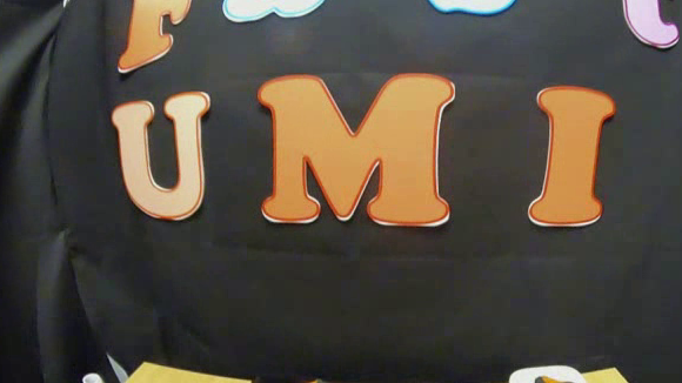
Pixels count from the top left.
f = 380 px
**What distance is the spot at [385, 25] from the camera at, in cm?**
61.9 cm

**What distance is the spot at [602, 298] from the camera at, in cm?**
60.6 cm

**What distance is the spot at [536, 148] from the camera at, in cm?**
59.9 cm

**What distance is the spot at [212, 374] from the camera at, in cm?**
80.2 cm

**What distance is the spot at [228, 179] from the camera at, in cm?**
71.0 cm

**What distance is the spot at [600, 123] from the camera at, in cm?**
56.8 cm

